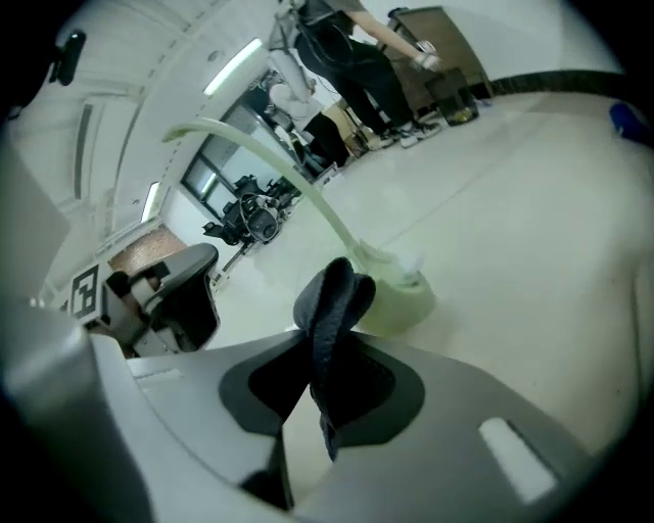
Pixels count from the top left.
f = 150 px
Camera-to-spot at pixel (318, 219) range (centimetres)?
Around 83.5 cm
Kindly provide the distance between the spot at pixel (318, 219) and the spot at pixel (433, 319). (Unit: centimetres)
Around 74.9 cm
The spot at pixel (301, 281) from the spot at pixel (195, 233), distance (centimetres)?
Around 445.8 cm
Depth reading at the spot at pixel (323, 322) (centimetres)?
Around 8.6 cm
Which is nearer in depth, the spot at pixel (433, 319) or the spot at pixel (352, 181)?
The spot at pixel (433, 319)
how far away is the spot at pixel (195, 233) from the camera in this shot
(Unit: centimetres)
Around 329.9 cm
am i right that the spot at pixel (301, 281) is further from camera than the spot at pixel (259, 234)
Return a boolean.
False
Between the spot at pixel (323, 322) and the spot at pixel (259, 234), what's the distance (centimetres)?
Around 168.1 cm
